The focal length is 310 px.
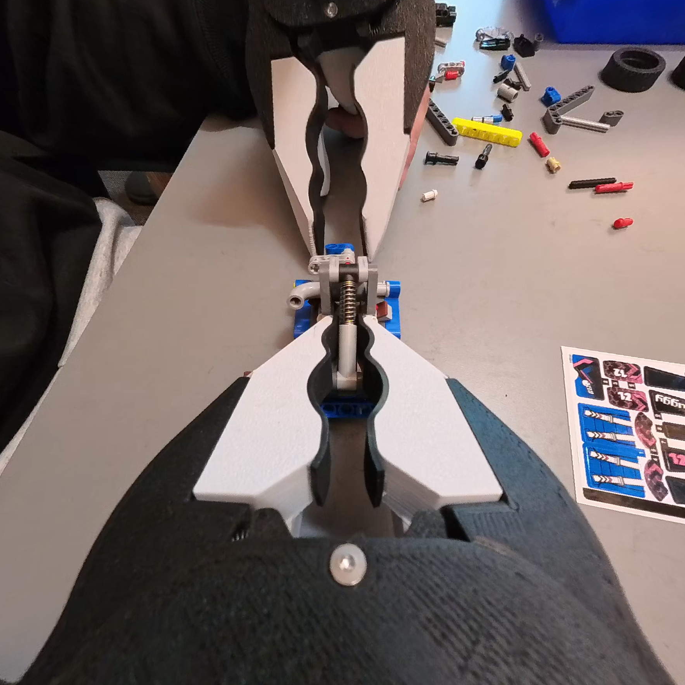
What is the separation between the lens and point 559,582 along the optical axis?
0.164ft

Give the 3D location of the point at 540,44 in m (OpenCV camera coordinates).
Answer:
(0.195, -0.292, 0.309)

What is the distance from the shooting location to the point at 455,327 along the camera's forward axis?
0.180m

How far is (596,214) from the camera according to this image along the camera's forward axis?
0.213 meters

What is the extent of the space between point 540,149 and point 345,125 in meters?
0.149

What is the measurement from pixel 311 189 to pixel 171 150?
0.677ft

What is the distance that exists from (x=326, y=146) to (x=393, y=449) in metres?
0.258

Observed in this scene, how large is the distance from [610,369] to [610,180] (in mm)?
147

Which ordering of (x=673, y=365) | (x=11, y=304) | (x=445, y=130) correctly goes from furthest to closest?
(x=445, y=130)
(x=11, y=304)
(x=673, y=365)

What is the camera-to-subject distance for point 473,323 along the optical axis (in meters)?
0.181

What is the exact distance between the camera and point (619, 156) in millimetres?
236

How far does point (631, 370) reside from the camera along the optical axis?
6.49 inches

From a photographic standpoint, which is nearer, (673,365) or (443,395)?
(443,395)

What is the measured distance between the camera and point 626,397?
159 millimetres

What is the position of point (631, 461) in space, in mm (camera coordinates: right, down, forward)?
(137, 56, 146)

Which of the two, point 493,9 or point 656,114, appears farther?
point 493,9

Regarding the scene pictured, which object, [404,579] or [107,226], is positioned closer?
[404,579]

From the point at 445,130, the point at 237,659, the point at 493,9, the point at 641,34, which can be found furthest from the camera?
the point at 493,9

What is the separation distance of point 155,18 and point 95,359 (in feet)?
0.792

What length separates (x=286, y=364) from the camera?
0.100 metres

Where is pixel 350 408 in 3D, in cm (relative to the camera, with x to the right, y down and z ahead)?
(0.4, 3.1, 14.7)

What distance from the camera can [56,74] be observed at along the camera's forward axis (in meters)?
0.237

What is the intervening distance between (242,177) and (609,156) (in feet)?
0.918
